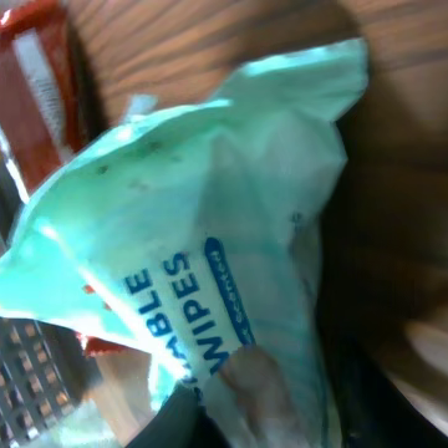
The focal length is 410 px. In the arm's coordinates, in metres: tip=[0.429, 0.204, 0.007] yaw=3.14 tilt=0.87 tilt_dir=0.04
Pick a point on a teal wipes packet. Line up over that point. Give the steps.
Teal wipes packet: at (162, 256)
Where the gripper would land: (326, 335)
Offset right in the picture ≈ 0.001 m
Offset up in the picture ≈ 0.040 m
Picture right, in the arm's axes = (cos(yaw), sin(yaw)) = (cos(3.14), sin(3.14)) = (-1.000, 0.002)
Picture up, in the arm's axes = (-sin(yaw), cos(yaw)) = (-0.002, -1.000)
Move = offset right × picture right + offset up × picture up = 0.001 × (-1.000, 0.002) + 0.040 × (-0.002, -1.000) = (-0.001, -0.040) m
New position = tip + move = (0.429, 0.204) + (-0.001, -0.040) = (0.428, 0.164) m
Distance to move = √((-0.001)² + (-0.040)²) = 0.040 m
Lined up to begin with (within 0.02 m)? 0.040 ≥ 0.02, so no
